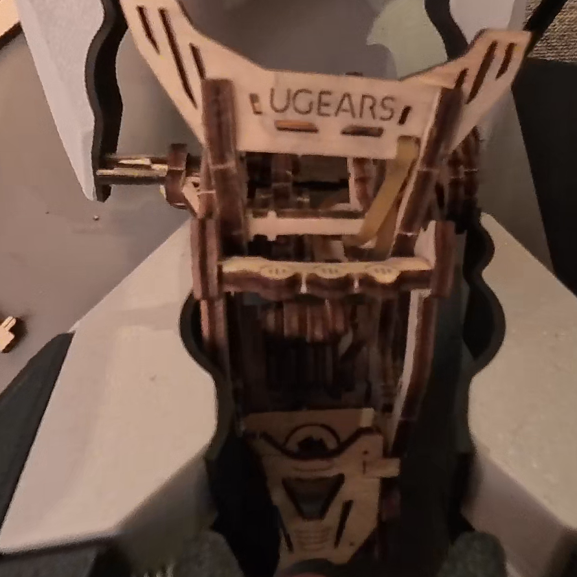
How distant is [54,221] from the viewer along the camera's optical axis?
155 millimetres

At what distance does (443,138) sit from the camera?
0.077 m

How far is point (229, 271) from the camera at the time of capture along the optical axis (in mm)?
86

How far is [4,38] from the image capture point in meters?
0.166

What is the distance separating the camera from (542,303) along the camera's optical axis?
9.3 centimetres

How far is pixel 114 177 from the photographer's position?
0.136 m

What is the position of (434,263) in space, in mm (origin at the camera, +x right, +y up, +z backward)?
(25, 5, -84)

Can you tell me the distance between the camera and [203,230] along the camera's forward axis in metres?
0.086

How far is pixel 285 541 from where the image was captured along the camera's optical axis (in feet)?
0.357

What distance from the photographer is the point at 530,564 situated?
0.212 ft
